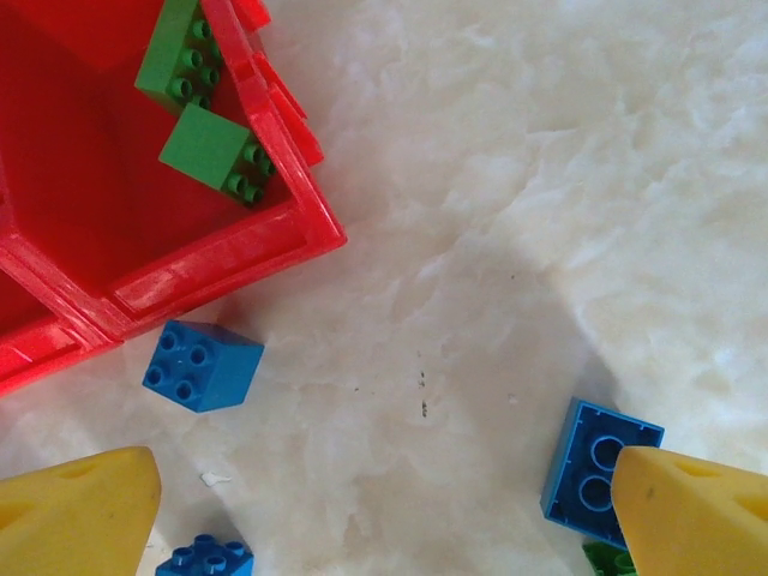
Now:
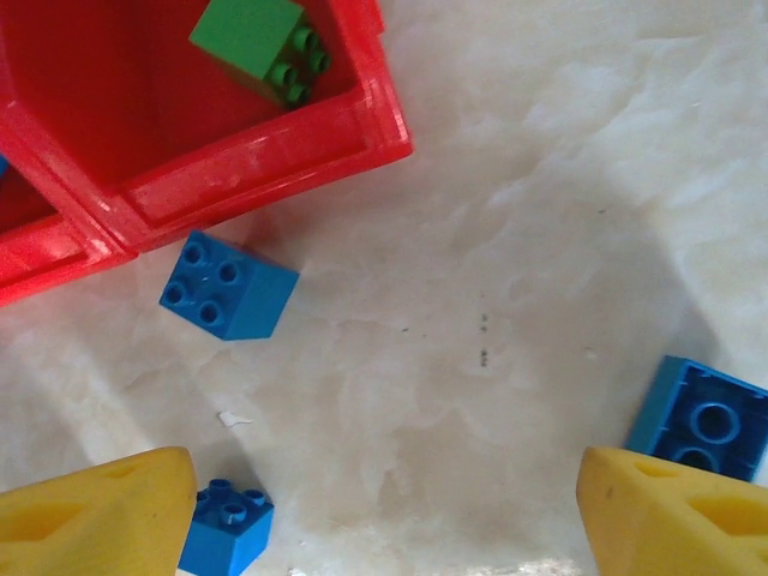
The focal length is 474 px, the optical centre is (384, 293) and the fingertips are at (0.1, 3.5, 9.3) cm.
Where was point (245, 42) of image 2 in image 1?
[203, 160]
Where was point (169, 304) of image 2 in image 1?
[150, 385]
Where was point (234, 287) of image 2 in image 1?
[204, 367]
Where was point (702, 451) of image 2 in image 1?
[601, 478]
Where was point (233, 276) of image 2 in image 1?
[202, 359]
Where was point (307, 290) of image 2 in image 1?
[272, 359]
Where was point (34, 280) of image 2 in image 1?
[34, 370]
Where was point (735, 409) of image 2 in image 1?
[625, 440]
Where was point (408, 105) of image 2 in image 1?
[347, 196]
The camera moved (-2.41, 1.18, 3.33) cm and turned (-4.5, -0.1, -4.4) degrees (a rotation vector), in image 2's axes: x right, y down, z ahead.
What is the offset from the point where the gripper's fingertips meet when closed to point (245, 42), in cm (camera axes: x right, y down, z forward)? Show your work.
Same point in image 1: (203, 160)
Lens distortion: small
Without the rotation = (203, 160) rotated by (4.5, 0.1, 4.4) degrees = (212, 105)
Shift in y = 105 - 42 = 63 px
Pixels from centre = 105 - 293 = -188 px
Depth = (focal length * move down - pixels from centre * move ahead) / shift = (474 * 1.18 - (-188) * 3.33) / 63 = (559.32 - (-626.04)) / 63 = 1185.36 / 63 = 18.8 cm
Right of the camera = (x - centre x) * depth / focal length = (245 - 384) * 18.8 / 474 = -5.5 cm
Down from the camera = (y - centre y) * depth / focal length = (42 - 293) * 18.8 / 474 = -10.0 cm
Offset = (right, down, depth) - fingertips = (-5.5, -10.0, 18.8) - (0.1, 3.5, 9.3) = (-5.6, -13.5, 9.5) cm
Would closing now pinch that exact spot? no
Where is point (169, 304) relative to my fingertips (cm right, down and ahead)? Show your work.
Same point in image 1: (150, 385)
Lens distortion: small
Without the rotation = (150, 385) rotated by (4.5, 0.1, 4.4) degrees = (149, 329)
Shift in y = 329 - 304 = 25 px
Pixels from centre = 329 - 293 = 36 px
Depth = (focal length * move down - pixels from centre * move ahead) / shift = (474 * 1.18 - 36 * 3.33) / 25 = (559.32 - 119.88) / 25 = 439.44 / 25 = 17.6 cm
Right of the camera = (x - centre x) * depth / focal length = (169 - 384) * 17.6 / 474 = -8.0 cm
Down from the camera = (y - centre y) * depth / focal length = (304 - 293) * 17.6 / 474 = 0.4 cm
Offset = (right, down, depth) - fingertips = (-8.0, 0.4, 17.6) - (0.1, 3.5, 9.3) = (-8.1, -3.1, 8.3) cm
Would closing now pinch that exact spot? no
